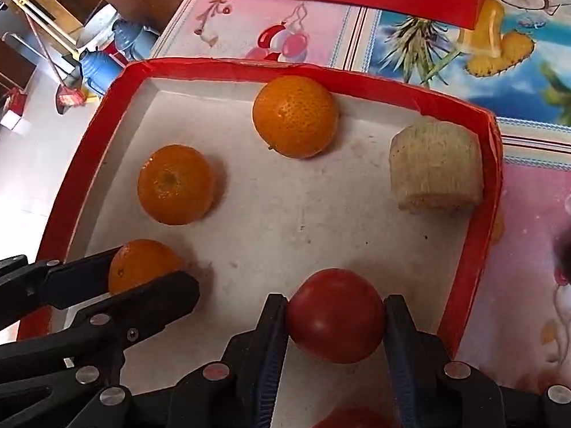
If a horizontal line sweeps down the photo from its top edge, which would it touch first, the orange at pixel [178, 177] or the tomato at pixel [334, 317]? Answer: the orange
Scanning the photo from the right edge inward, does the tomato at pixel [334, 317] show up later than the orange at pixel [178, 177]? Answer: no
